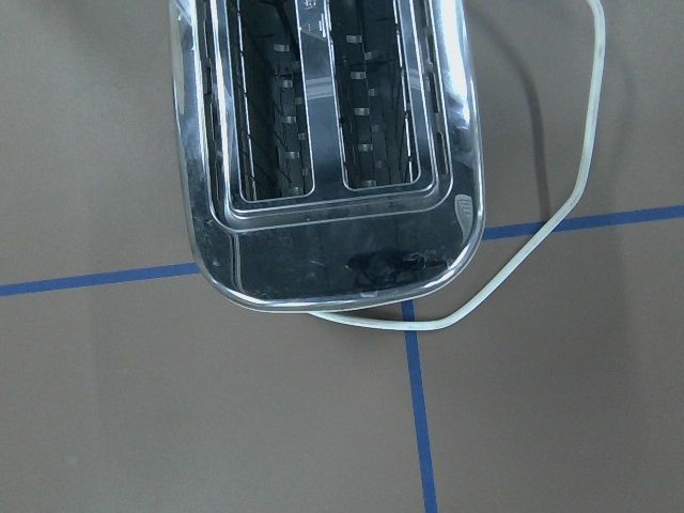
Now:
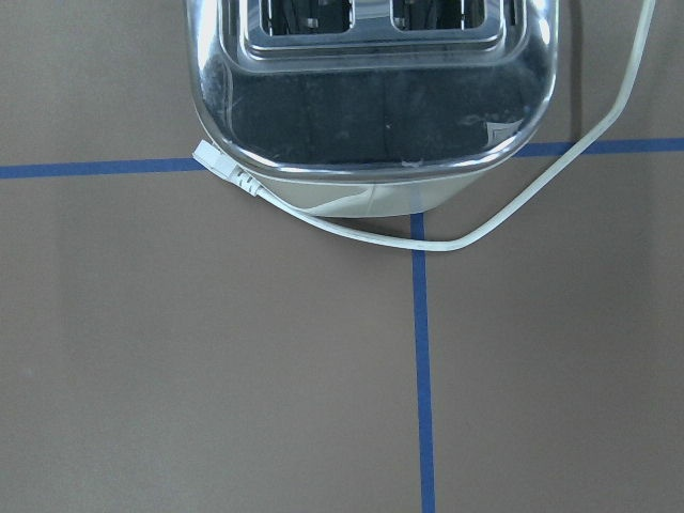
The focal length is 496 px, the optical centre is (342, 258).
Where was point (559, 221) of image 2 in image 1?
[537, 295]
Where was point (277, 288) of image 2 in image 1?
[286, 372]
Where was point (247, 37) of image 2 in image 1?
[231, 204]
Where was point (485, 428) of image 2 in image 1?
[487, 493]
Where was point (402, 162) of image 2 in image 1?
[361, 294]
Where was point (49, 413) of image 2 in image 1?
[92, 497]
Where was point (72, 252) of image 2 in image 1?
[106, 352]
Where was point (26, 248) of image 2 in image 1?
[66, 350]
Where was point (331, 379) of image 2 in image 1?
[340, 455]
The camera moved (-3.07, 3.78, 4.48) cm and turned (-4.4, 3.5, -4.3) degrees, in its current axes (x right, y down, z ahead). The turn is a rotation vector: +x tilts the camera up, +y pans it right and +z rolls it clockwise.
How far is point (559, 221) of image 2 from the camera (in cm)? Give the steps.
In image 1: (537, 295)
Lens distortion: small
With the camera's turn undone = (537, 295) rotated by (4.4, -3.5, 4.3) degrees = (500, 270)
Parallax in x = 500 - 559 = -59 px
Pixels from centre = 500 - 342 = 158 px
Depth = (focal length * move right - pixels from centre * move ahead) / parallax = (496 * (-3.07) - 158 * 4.48) / (-59) = (-1522.72 - 707.84) / (-59) = -2230.56 / (-59) = 37.8 cm
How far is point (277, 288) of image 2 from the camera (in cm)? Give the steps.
In image 1: (286, 372)
Lens distortion: small
With the camera's turn undone = (286, 372) rotated by (4.4, -3.5, 4.3) degrees = (249, 328)
Parallax in y = 328 - 288 = 40 px
Pixels from centre = 328 - 258 = 70 px
Depth = (focal length * move down - pixels from centre * move ahead) / parallax = (496 * 3.78 - 70 * 4.48) / 40 = (1874.88 - 313.6) / 40 = 1561.28 / 40 = 39.0 cm
